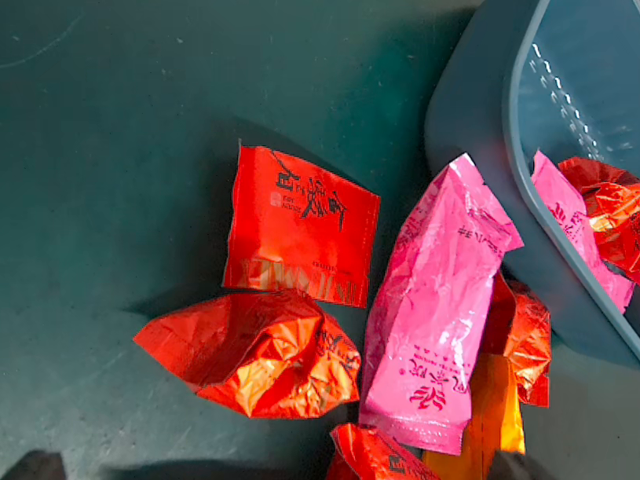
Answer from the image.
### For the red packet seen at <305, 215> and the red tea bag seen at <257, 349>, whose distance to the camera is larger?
red packet

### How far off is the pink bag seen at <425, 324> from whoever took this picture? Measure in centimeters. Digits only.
23.5

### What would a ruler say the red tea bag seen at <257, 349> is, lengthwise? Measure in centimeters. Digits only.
7.5

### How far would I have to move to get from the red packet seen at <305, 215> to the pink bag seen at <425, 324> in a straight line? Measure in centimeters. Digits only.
7.1

